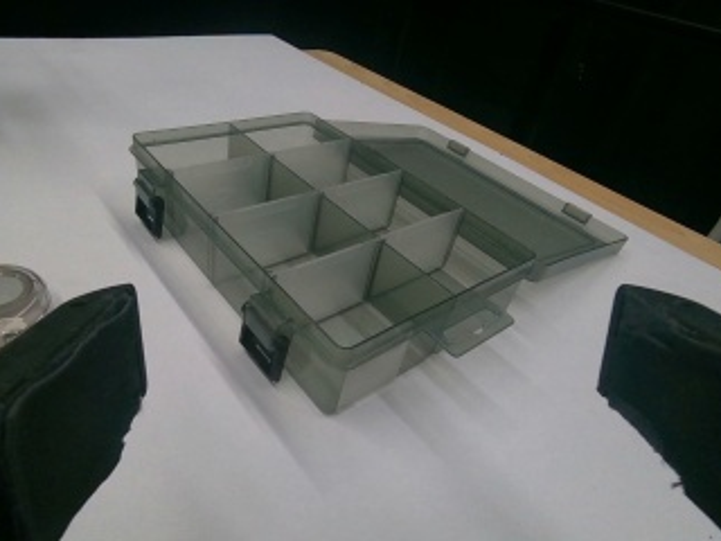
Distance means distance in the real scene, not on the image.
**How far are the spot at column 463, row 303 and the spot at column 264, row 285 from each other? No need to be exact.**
0.08 metres.

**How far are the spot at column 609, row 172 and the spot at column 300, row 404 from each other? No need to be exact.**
1.59 metres.

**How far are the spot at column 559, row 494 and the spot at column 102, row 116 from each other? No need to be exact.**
0.40 metres.

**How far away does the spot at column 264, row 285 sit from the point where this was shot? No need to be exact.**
0.20 metres.

